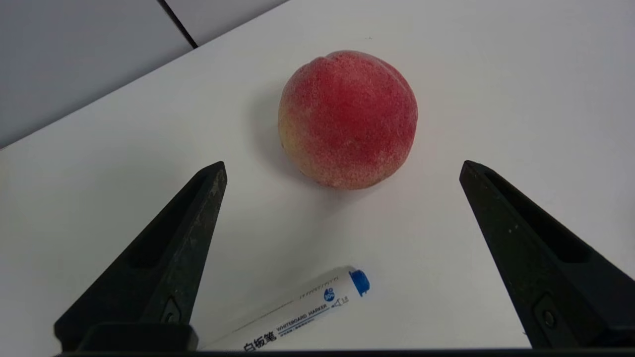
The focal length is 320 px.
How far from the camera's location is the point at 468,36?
228mm

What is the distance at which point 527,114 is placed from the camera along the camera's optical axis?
0.215 m

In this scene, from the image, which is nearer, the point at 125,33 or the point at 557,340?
the point at 557,340

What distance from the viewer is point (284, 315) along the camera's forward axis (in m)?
0.187

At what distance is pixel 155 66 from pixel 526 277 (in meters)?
0.256

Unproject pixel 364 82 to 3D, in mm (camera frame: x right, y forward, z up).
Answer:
(22, 147, 45)

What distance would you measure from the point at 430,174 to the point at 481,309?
0.089 m

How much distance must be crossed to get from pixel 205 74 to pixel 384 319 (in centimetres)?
20.7

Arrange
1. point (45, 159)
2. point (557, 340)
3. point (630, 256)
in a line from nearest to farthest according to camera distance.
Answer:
point (557, 340) < point (630, 256) < point (45, 159)

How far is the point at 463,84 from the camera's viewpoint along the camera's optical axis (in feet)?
0.726

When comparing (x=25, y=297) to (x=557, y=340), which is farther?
(x=25, y=297)

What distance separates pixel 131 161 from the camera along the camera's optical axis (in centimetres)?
22.3

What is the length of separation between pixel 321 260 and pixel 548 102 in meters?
0.188

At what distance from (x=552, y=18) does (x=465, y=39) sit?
0.065m

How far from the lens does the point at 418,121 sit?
21.8 centimetres

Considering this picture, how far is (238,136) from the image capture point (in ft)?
0.730

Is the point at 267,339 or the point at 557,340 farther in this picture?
the point at 267,339

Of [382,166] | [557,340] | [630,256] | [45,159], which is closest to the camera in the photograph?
[557,340]

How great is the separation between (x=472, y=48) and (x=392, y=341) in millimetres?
205

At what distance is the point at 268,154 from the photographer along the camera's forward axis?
0.719 feet

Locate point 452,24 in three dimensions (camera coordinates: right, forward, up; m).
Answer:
(0.098, 0.230, 0.113)

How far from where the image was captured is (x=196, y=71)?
0.762ft

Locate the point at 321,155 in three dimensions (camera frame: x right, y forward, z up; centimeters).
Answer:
(0.2, 16.2, 1.3)
